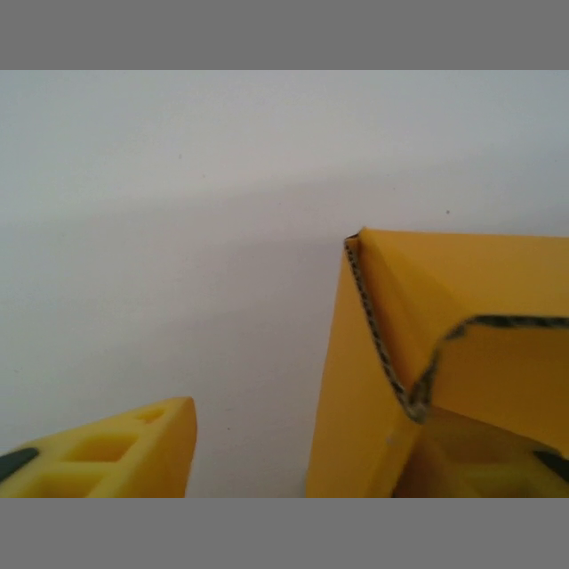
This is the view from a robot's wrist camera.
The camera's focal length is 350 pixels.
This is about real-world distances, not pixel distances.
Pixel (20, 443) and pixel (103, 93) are 23.6 centimetres apart.
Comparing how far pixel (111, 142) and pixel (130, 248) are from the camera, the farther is pixel (111, 142).
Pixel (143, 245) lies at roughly 18.4 centimetres from the camera.
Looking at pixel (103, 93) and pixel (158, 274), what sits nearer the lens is pixel (158, 274).
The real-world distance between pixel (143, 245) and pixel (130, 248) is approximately 0.7 centimetres.
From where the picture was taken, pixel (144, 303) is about 16.6 centimetres away.
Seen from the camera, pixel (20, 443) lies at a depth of 13.5 centimetres.
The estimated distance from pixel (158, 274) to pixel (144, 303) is 1.7 centimetres.
